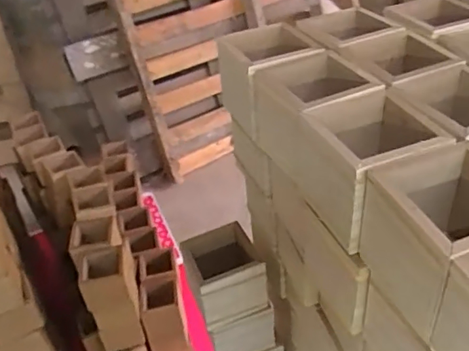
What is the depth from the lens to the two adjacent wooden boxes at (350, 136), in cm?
46.4
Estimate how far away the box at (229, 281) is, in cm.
68.5
